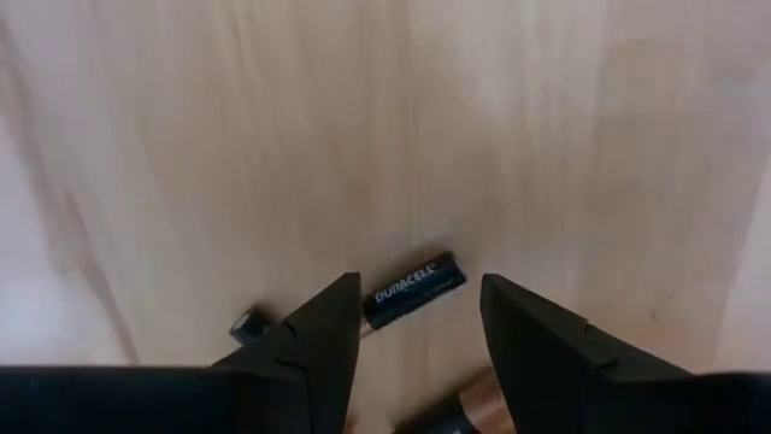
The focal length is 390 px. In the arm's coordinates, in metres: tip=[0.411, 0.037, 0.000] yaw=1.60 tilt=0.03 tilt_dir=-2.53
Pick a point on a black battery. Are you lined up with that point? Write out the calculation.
Black battery: pixel (413, 289)
Spot straight below the gripper: (425, 283)
Offset right in the image ≈ -0.003 m
Offset up in the image ≈ -0.002 m
Image right, in the arm's axes = (cos(yaw), sin(yaw)) = (cos(1.60), sin(1.60)) = (-0.029, 1.000)
Image up, in the arm's axes = (-sin(yaw), cos(yaw)) = (-1.000, -0.029)
Move = offset right * image right + offset up * image up = -0.003 * (-0.029, 1.000) + (-0.002) * (-1.000, -0.029) = (0.002, -0.003) m
Target = tip + move = (0.411, 0.037) + (0.002, -0.003) = (0.413, 0.034) m
Distance to move = sqrt(0.002^2 + (-0.003)^2) = 0.004 m
Lined up (within 0.02 m)? 0.004 < 0.02, so yes
